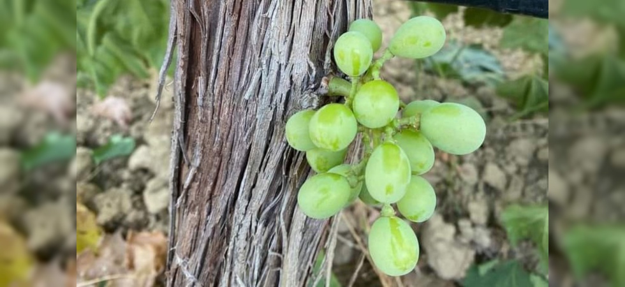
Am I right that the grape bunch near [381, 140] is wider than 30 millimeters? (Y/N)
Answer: Y
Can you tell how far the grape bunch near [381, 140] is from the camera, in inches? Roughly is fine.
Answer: 11 inches
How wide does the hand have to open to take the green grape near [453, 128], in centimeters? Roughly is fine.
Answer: 2 centimeters
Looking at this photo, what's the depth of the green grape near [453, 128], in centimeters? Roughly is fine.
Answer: 26 centimeters
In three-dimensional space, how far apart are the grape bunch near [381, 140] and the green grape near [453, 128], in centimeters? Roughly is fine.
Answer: 3 centimeters
